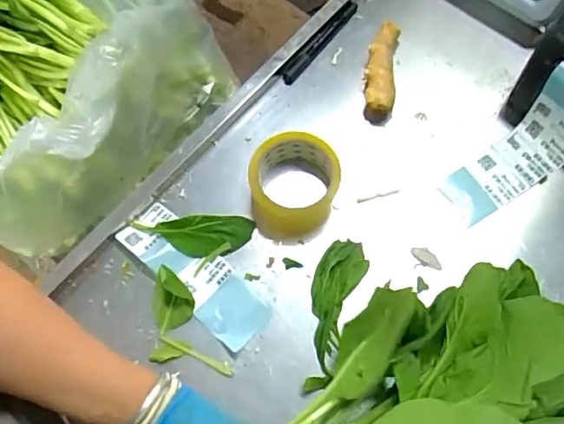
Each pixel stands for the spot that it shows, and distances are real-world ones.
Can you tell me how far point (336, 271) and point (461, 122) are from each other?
0.772ft

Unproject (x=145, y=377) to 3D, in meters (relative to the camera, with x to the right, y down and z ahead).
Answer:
(-0.105, 0.127, 0.404)

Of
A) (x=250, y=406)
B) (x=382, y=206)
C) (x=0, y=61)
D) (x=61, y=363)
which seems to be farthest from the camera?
(x=0, y=61)

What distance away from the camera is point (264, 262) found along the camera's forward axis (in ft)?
1.849

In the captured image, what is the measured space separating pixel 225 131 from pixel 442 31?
0.298 meters

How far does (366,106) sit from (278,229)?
0.177 m

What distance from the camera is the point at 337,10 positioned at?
663mm

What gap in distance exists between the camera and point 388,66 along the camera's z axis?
0.624 metres

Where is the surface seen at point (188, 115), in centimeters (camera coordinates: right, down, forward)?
(-13.7, -14.0, 77.2)

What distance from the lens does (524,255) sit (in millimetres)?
554

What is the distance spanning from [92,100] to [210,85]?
0.759 feet

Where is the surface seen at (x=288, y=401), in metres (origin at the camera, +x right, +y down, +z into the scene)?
(0.006, 0.187, 0.518)

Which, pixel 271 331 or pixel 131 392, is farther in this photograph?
pixel 271 331

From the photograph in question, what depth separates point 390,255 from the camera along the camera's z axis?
21.96 inches

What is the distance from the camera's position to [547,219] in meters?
0.565

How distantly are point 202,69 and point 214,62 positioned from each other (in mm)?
52

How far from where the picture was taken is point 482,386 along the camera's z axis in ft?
1.472

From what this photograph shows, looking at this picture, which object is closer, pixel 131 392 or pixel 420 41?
pixel 131 392

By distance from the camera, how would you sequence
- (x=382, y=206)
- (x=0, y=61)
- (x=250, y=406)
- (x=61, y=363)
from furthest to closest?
(x=0, y=61), (x=382, y=206), (x=250, y=406), (x=61, y=363)

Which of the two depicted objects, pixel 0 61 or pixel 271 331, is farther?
pixel 0 61

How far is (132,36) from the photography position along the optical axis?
62.1 centimetres

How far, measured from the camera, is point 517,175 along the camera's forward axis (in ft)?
1.898

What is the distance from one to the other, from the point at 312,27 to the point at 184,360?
16.47 inches
